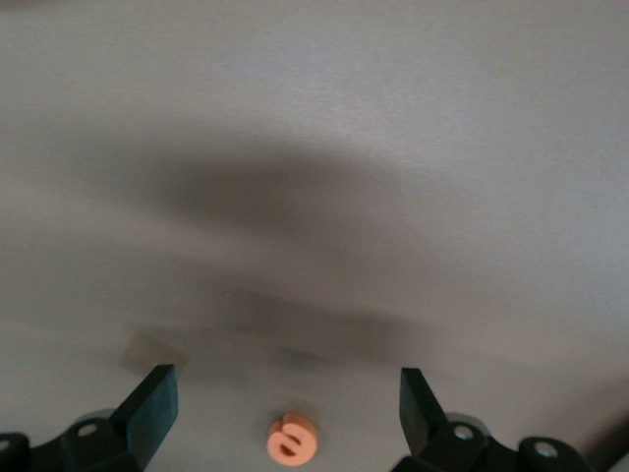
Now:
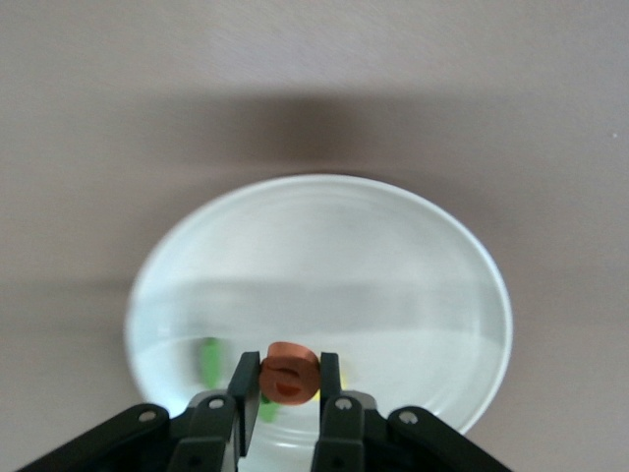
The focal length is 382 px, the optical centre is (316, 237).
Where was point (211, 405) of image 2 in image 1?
on the gripper
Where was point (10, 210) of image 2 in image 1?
[510, 335]
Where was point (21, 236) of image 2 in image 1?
[500, 360]
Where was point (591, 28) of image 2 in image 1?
out of view
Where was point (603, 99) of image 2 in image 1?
out of view
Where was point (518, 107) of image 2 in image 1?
out of view
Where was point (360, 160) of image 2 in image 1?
out of view
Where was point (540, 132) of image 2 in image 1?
out of view
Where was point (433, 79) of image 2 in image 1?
out of view
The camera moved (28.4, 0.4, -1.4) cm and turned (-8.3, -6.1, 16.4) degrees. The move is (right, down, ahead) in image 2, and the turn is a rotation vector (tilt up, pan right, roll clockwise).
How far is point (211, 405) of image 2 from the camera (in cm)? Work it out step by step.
Match in image 1: it moves with the camera, so can't triangulate
Estimated depth ≈ 11.6 cm
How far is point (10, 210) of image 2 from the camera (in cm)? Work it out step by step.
Match in image 1: (510, 335)
Lens distortion: small
With the camera's turn undone = (510, 335) rotated by (8.3, 6.1, -16.4) degrees = (573, 216)
Shift in x = 573 - 10 = 563 px
Pixels from centre = 573 - 316 = 257 px
Depth = (focal length * move right - pixels from centre * move ahead) / shift = (382 * 28.4 - 257 * (-1.4)) / 563 = (10848.8 - (-359.8)) / 563 = 11208.6 / 563 = 19.9 cm
